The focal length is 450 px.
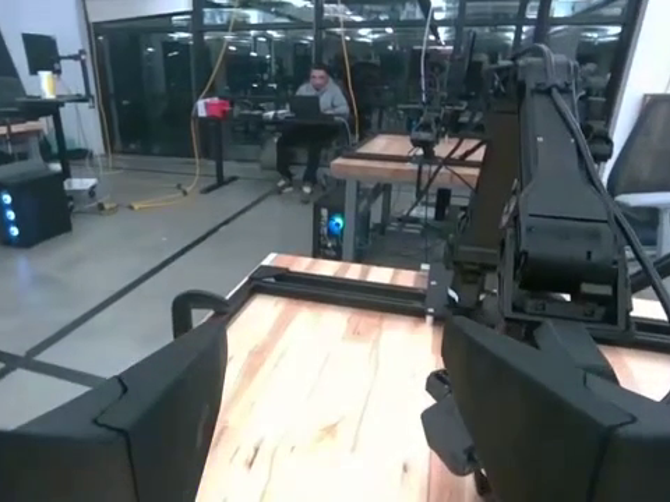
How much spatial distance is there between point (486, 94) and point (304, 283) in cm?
46.4

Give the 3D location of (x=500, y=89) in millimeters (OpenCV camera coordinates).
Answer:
(170, -167, 482)

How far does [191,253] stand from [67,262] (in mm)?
851

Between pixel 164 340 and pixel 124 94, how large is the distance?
3.850 metres

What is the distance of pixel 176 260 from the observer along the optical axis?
3091 mm

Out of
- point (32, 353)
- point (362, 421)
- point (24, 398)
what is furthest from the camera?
point (32, 353)

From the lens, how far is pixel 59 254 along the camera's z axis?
10.213 feet

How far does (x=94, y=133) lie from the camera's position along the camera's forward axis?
4673mm

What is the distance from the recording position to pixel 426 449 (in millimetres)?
494

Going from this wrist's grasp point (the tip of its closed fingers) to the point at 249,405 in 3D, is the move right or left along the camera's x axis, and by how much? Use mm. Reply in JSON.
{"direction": "left", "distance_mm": 107}

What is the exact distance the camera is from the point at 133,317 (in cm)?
235.8

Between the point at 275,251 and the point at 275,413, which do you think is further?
the point at 275,251

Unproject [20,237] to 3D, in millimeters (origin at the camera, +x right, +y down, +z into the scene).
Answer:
(-2345, -99, 3164)

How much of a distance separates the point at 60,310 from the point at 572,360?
8.942 ft

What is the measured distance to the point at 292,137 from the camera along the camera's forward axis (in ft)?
14.059

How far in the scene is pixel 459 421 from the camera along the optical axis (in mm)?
376

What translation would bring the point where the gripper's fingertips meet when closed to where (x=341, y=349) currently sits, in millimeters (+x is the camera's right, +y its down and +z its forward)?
(7, 125, 558)

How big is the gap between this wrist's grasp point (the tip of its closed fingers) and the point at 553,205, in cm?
29.4

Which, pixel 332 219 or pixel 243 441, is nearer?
pixel 243 441

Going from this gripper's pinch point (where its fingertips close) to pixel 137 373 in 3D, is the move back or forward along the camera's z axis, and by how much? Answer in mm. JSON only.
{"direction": "back", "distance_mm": 38}

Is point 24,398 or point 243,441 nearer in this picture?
point 243,441

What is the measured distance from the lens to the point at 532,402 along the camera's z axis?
0.075 m

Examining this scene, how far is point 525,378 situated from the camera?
0.077m

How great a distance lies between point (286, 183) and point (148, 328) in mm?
2563

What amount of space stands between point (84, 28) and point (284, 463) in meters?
5.477

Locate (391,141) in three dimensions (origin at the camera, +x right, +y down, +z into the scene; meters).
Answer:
(0.304, -0.602, 2.526)

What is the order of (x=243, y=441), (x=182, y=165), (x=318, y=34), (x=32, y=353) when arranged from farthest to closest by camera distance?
1. (x=182, y=165)
2. (x=318, y=34)
3. (x=32, y=353)
4. (x=243, y=441)
